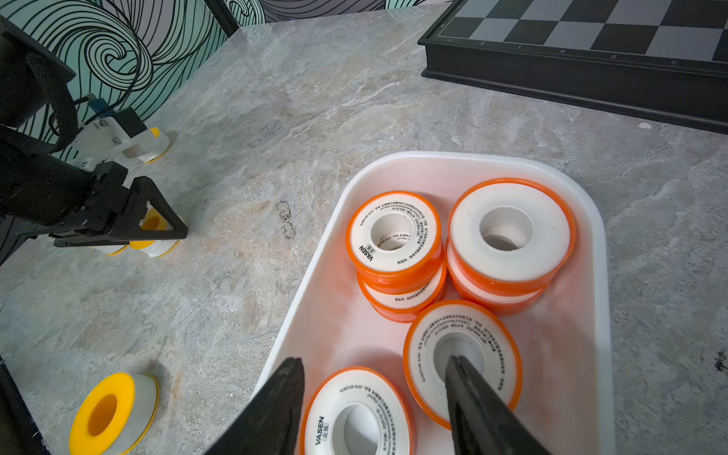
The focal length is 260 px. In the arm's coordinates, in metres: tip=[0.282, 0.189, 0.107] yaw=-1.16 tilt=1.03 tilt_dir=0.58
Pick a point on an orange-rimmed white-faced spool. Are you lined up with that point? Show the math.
Orange-rimmed white-faced spool: at (456, 327)
Spot straight below the gripper: (405, 378)
Gap right in the picture ≈ 0.035 m
Gap up in the picture ≈ 0.027 m
Picture right, in the arm's axes = (cos(yaw), sin(yaw)) = (cos(-1.16), sin(-1.16)) = (0.399, -0.917)
Picture up, in the arm's axes = (-sin(yaw), cos(yaw)) = (0.917, 0.399)
Move = gap right * picture right + gap up * picture up = 0.035 * (0.399, -0.917) + 0.027 * (0.917, 0.399) = (0.039, -0.021) m
Goal = tip + move = (0.282, 0.189) + (0.039, -0.021) = (0.321, 0.168) m
Length of the move = sqrt(0.039^2 + (-0.021)^2) = 0.044 m
Lined up (within 0.02 m)? 0.044 >= 0.02, so no
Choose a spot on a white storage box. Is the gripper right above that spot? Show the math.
White storage box: at (334, 332)
Spot straight below the gripper: (405, 378)
Gap right in the picture ≈ -0.055 m
Gap up in the picture ≈ 0.029 m
Picture right, in the arm's axes = (cos(yaw), sin(yaw)) = (cos(-1.16), sin(-1.16)) = (0.399, -0.917)
Picture up, in the arm's axes = (-sin(yaw), cos(yaw)) = (0.917, 0.399)
Move = gap right * picture right + gap up * picture up = -0.055 * (0.399, -0.917) + 0.029 * (0.917, 0.399) = (0.005, 0.062) m
Goal = tip + move = (0.282, 0.189) + (0.005, 0.062) = (0.287, 0.251) m
Length of the move = sqrt(0.005^2 + 0.062^2) = 0.062 m
Lined up (within 0.02 m)? 0.062 >= 0.02, so no
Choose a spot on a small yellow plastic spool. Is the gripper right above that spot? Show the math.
Small yellow plastic spool: at (117, 411)
Spot straight below the gripper: (405, 378)
Gap right in the picture ≈ -0.242 m
Gap up in the picture ≈ -0.022 m
Picture right, in the arm's axes = (cos(yaw), sin(yaw)) = (cos(-1.16), sin(-1.16)) = (0.399, -0.917)
Picture up, in the arm's axes = (-sin(yaw), cos(yaw)) = (0.917, 0.399)
Move = gap right * picture right + gap up * picture up = -0.242 * (0.399, -0.917) + (-0.022) * (0.917, 0.399) = (-0.117, 0.213) m
Goal = tip + move = (0.282, 0.189) + (-0.117, 0.213) = (0.165, 0.402) m
Length of the move = sqrt((-0.117)^2 + 0.213^2) = 0.243 m
Lined up (within 0.02 m)? 0.243 >= 0.02, so no
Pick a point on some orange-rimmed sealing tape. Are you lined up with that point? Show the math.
Orange-rimmed sealing tape: at (547, 209)
Spot straight below the gripper: (405, 378)
Gap right in the picture ≈ 0.098 m
Gap up in the picture ≈ 0.086 m
Picture right, in the arm's axes = (cos(yaw), sin(yaw)) = (cos(-1.16), sin(-1.16)) = (0.399, -0.917)
Picture up, in the arm's axes = (-sin(yaw), cos(yaw)) = (0.917, 0.399)
Move = gap right * picture right + gap up * picture up = 0.098 * (0.399, -0.917) + 0.086 * (0.917, 0.399) = (0.118, -0.056) m
Goal = tip + move = (0.282, 0.189) + (0.118, -0.056) = (0.400, 0.133) m
Length of the move = sqrt(0.118^2 + (-0.056)^2) = 0.131 m
Lined up (within 0.02 m)? 0.131 >= 0.02, so no
